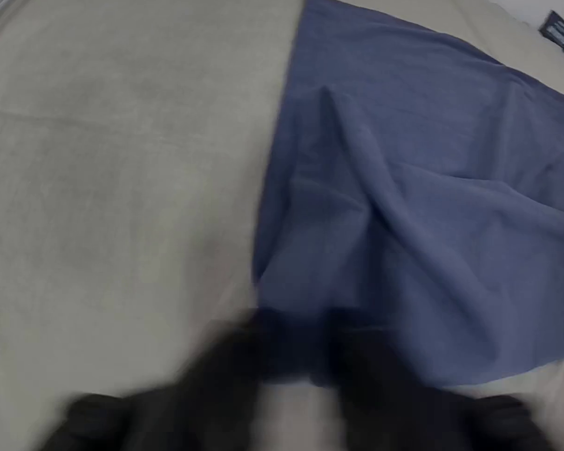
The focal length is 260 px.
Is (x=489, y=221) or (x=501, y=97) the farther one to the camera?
(x=501, y=97)

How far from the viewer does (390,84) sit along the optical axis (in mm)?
191

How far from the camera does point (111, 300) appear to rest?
0.121 m

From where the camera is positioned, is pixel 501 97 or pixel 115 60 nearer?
pixel 115 60

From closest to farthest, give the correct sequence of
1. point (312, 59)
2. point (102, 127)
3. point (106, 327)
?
point (106, 327), point (102, 127), point (312, 59)

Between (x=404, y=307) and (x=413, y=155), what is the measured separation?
111 mm

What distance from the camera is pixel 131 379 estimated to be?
11.1 centimetres

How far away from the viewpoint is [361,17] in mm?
209

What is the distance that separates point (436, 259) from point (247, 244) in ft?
0.386

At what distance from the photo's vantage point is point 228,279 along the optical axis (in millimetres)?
130

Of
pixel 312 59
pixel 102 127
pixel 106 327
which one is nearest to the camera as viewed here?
pixel 106 327

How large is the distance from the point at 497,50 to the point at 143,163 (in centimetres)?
47.6

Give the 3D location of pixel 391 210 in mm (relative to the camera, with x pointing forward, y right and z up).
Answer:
(155, 68, 9)

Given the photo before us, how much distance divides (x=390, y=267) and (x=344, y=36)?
7.94 inches

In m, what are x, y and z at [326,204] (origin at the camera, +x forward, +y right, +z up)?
(0.157, 0.026, 0.013)

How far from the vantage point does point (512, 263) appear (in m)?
0.165

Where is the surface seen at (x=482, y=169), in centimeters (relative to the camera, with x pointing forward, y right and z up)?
(18.4, 17.5, 4.5)

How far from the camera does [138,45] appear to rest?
0.567 feet

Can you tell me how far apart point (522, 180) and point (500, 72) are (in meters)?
0.149

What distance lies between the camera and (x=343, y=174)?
0.163 metres

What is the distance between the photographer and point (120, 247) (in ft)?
0.424

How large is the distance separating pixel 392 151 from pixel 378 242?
0.231ft
